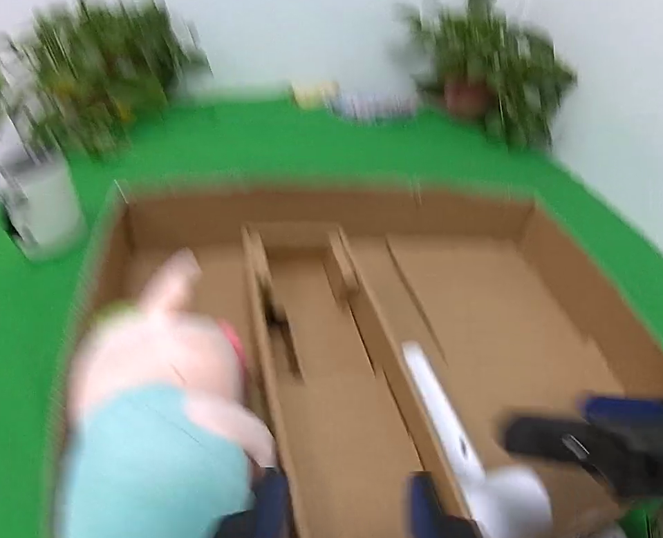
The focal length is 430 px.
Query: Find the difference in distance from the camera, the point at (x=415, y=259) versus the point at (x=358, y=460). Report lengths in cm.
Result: Estimated 22.3 centimetres.
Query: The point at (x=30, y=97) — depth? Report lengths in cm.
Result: 65.3 centimetres or so.
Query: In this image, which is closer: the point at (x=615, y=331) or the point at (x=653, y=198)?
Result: The point at (x=615, y=331).
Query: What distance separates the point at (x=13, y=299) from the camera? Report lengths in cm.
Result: Approximately 34.7 centimetres.
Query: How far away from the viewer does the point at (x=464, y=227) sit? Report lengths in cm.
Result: About 44.9 centimetres from the camera.
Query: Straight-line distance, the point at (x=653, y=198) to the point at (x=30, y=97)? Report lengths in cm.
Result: Straight line: 122.2 centimetres.
